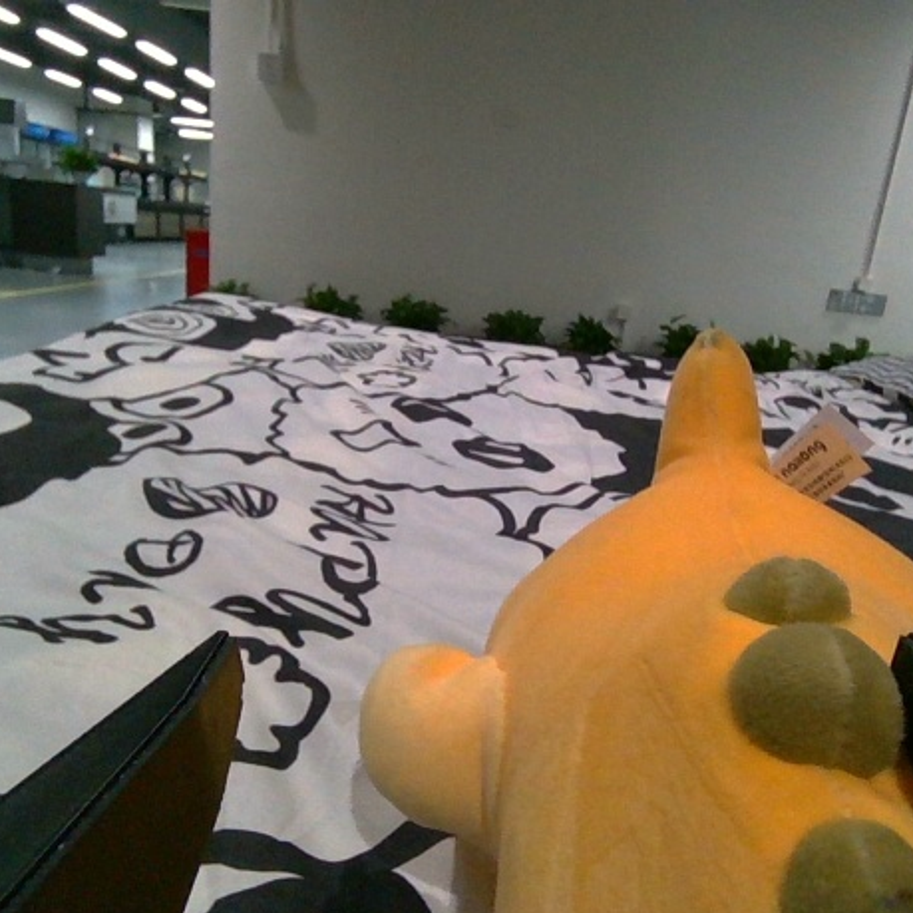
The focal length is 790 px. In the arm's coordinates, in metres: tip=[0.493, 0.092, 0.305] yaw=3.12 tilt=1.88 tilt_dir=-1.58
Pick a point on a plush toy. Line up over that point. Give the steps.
Plush toy: pixel (655, 738)
Going straight down, the gripper lands at: (541, 860)
Offset right in the picture ≈ 0.015 m
Offset up in the picture ≈ 0.006 m
Picture right, in the arm's axes = (cos(yaw), sin(yaw)) = (cos(3.12), sin(3.12)) = (-1.000, 0.022)
Picture up, in the arm's axes = (-sin(yaw), cos(yaw)) = (-0.022, -1.000)
Move = offset right * picture right + offset up * picture up = 0.015 * (-1.000, 0.022) + 0.006 * (-0.022, -1.000) = (-0.015, -0.006) m
Goal = tip + move = (0.493, 0.092) + (-0.015, -0.006) = (0.478, 0.086) m
Distance to move = sqrt((-0.015)^2 + (-0.006)^2) = 0.016 m
Lined up already (within 0.02 m)? 0.016 < 0.02, so yes
